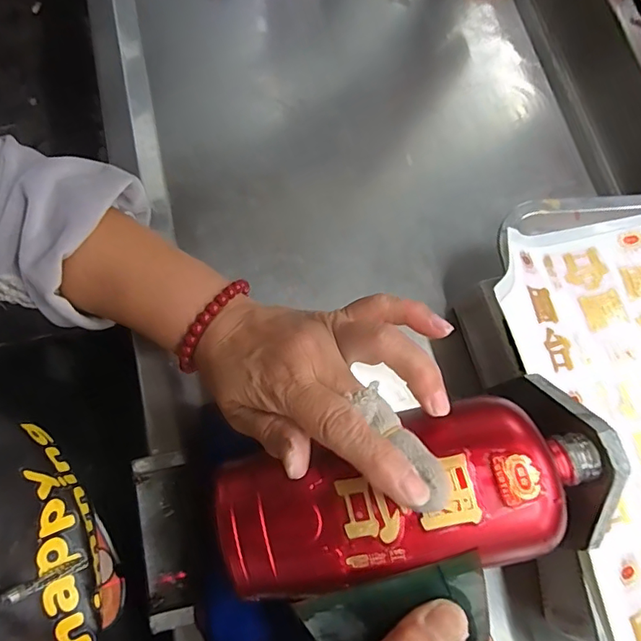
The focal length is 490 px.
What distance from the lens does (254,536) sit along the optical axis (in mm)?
243

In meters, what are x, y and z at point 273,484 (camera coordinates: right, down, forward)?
(-0.025, 0.085, 0.248)

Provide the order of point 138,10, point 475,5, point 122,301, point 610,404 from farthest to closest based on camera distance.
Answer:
1. point 475,5
2. point 138,10
3. point 610,404
4. point 122,301

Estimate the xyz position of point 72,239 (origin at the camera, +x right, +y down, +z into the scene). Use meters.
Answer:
(-0.143, -0.046, 0.268)

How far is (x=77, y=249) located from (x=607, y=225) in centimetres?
37.7

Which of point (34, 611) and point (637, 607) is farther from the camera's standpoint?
point (637, 607)

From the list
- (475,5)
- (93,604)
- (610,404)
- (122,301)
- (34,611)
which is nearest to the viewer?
(34,611)

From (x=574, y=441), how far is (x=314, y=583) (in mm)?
152

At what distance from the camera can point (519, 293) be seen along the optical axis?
349 mm

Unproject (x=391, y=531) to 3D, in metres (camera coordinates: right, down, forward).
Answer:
(0.031, 0.097, 0.225)

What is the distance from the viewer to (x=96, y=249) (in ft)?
0.928

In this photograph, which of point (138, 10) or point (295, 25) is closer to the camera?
point (138, 10)

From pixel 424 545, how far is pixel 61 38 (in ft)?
2.465

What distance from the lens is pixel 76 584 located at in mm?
224

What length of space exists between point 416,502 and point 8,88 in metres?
0.735

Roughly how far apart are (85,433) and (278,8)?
48.5cm

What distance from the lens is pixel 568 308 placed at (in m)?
0.379

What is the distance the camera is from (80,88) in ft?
2.065

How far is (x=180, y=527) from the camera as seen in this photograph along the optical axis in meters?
0.310

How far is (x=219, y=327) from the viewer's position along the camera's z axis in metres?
0.277

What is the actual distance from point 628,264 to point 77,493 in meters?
0.414

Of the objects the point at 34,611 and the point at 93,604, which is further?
the point at 93,604

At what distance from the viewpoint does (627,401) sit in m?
0.362
